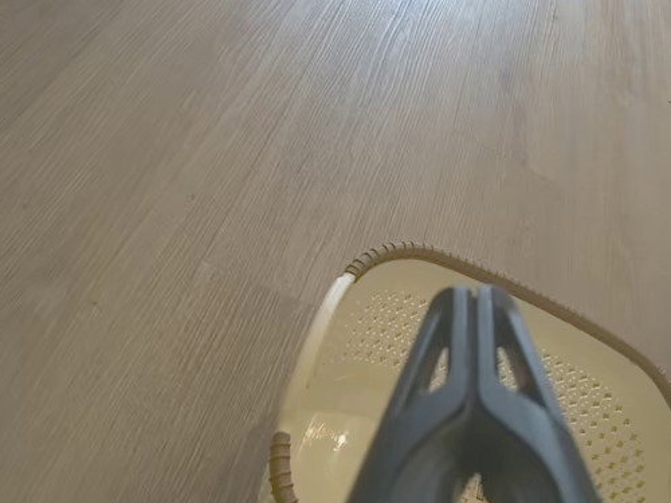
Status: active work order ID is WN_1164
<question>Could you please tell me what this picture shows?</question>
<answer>The picture shows a grey gripper held over a cream-coloured plastic basket with small holes, resting on a wood-look surface.</answer>
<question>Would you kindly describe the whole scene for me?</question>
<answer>A light brown, wood-grained surface fills most of the view, with a soft shine near the top. Towards the bottom right is a cream perforated basket with a tan, woven-looking rim. The closed grey fingers of a gripper appear in front of it.</answer>
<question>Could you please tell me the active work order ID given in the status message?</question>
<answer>It is WN_1164.</answer>
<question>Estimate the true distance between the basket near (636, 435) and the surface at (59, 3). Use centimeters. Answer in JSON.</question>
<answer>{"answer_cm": 66.2}</answer>
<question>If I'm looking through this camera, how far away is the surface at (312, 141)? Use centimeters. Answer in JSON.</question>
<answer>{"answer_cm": 69.9}</answer>
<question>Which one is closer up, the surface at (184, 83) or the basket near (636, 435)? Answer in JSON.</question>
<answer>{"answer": "basket near (636, 435)"}</answer>
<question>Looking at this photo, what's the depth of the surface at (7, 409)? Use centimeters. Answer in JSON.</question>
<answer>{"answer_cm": 48.8}</answer>
